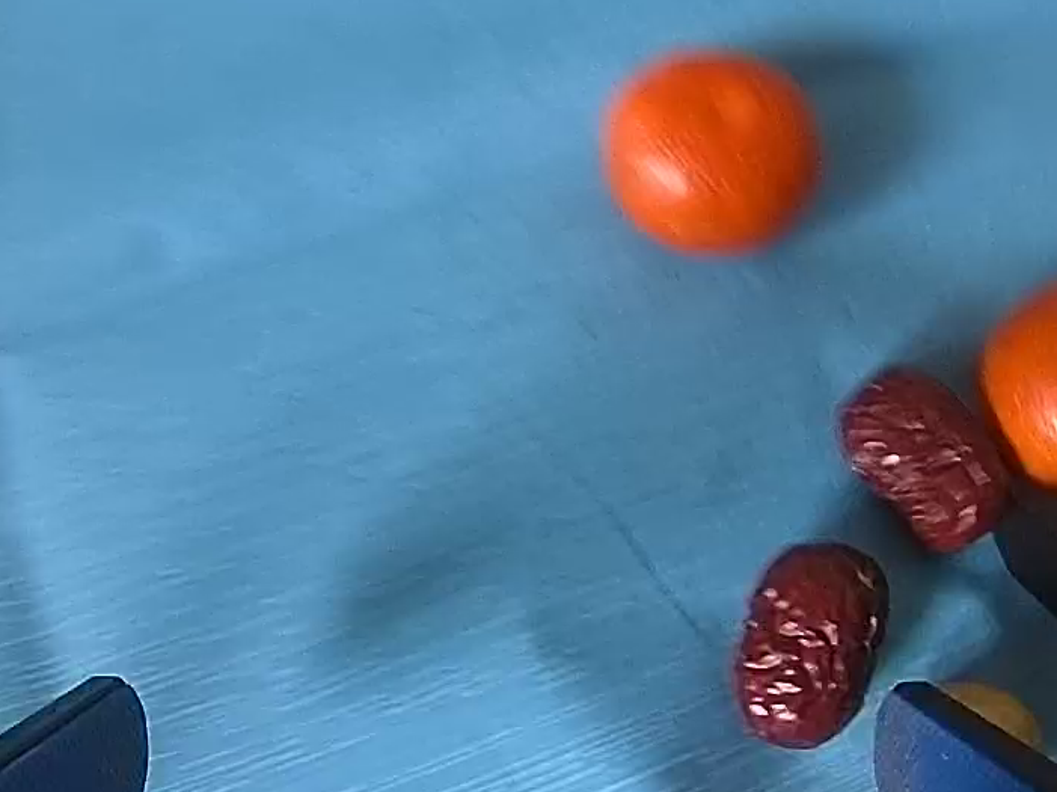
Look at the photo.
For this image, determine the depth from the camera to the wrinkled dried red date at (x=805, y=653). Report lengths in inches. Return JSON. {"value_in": 6.1}
